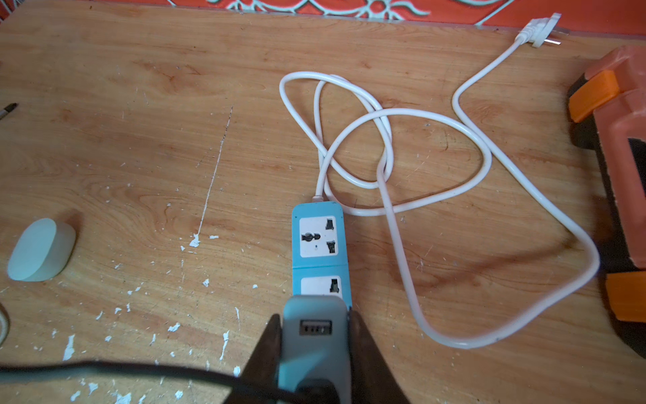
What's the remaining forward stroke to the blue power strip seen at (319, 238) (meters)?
0.104 m.

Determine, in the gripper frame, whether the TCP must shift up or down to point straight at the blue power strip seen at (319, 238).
It's down in the gripper's frame.

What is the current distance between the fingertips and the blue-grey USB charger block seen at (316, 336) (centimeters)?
Looks like 1.4 cm.

